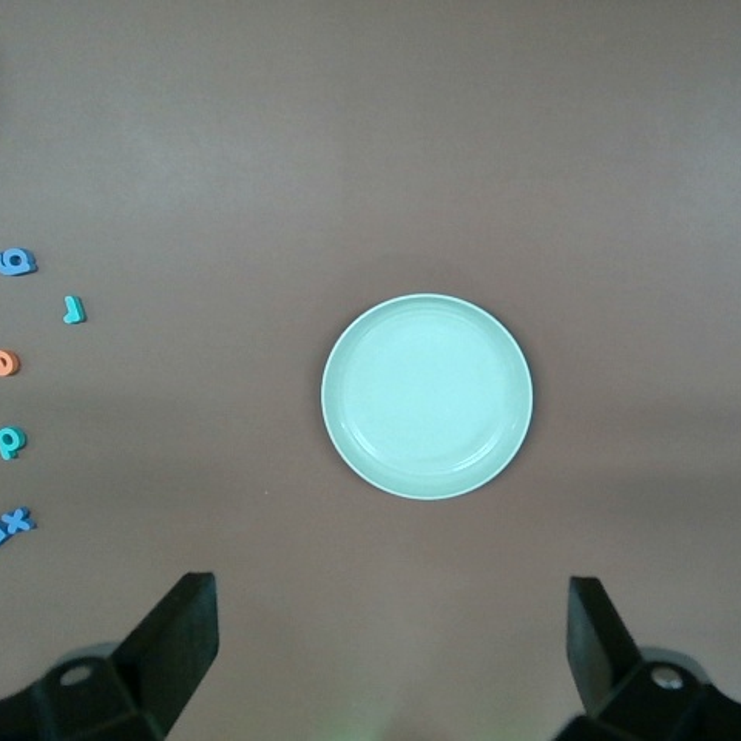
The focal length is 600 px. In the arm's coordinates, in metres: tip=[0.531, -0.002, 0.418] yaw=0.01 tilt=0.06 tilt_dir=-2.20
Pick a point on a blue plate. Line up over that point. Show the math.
Blue plate: pixel (425, 389)
Where the gripper would land: (437, 363)
Offset right in the image ≈ -0.012 m
Offset up in the image ≈ -0.025 m
Image right, in the arm's axes = (cos(yaw), sin(yaw)) = (cos(0.01), sin(0.01)) = (1.000, 0.010)
Image up, in the arm's axes = (-sin(yaw), cos(yaw)) = (-0.010, 1.000)
Move = offset right × image right + offset up × image up = -0.012 × (1.000, 0.010) + (-0.025) × (-0.010, 1.000) = (-0.012, -0.025) m
New position = tip + move = (0.531, -0.002) + (-0.012, -0.025) = (0.519, -0.027) m
Length of the move = √((-0.012)² + (-0.025)²) = 0.028 m
Lined up already (within 0.02 m)? 0.028 ≥ 0.02, so no
